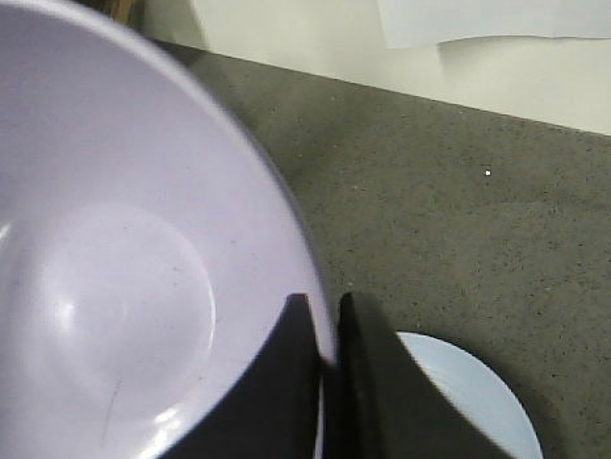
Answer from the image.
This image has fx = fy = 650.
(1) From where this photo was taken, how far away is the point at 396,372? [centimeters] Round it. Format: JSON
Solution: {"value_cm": 9}
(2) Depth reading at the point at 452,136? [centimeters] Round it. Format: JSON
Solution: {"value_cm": 69}
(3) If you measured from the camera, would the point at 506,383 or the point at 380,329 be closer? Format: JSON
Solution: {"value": "point at 380,329"}
